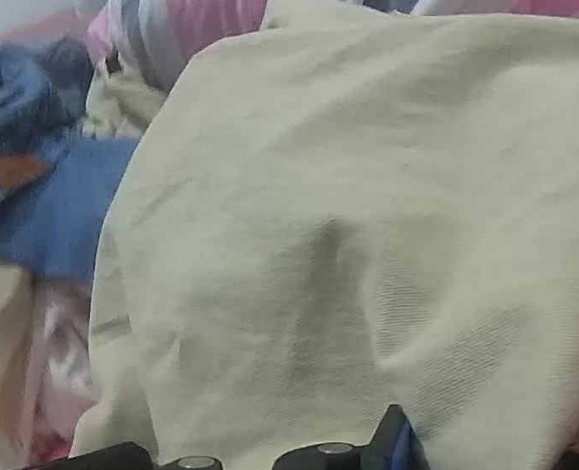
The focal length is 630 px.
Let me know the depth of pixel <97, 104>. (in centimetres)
Approx. 66.1 centimetres

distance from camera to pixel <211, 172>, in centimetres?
Approx. 18.7 centimetres

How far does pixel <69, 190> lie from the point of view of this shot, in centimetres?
Approx. 56.7 centimetres

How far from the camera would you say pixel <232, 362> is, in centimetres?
Approx. 15.7 centimetres

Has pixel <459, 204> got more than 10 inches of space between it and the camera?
No

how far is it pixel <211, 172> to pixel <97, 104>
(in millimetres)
Approx. 525 millimetres

